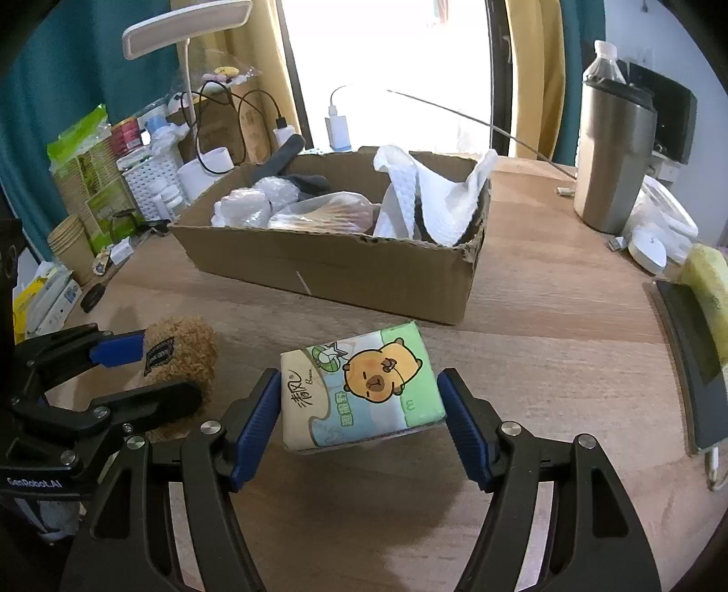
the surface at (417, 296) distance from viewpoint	6.4in.
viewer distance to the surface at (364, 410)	3.9in.
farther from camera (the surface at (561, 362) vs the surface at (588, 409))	The surface at (561, 362).
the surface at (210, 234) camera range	7.3in.
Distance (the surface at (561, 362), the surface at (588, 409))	1.4in.
